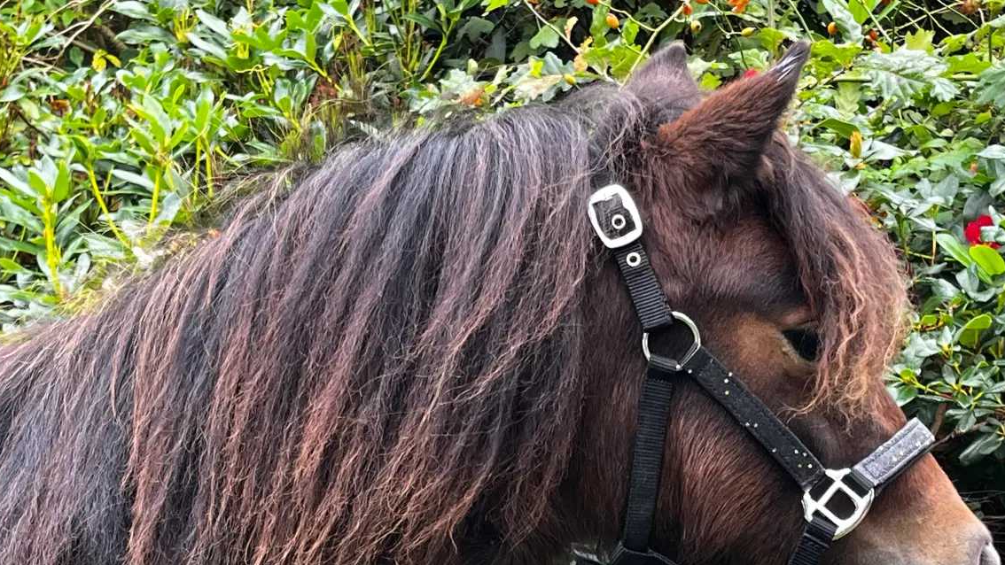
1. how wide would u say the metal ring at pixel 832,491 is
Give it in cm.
4.4 cm
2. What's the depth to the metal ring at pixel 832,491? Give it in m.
0.849 m
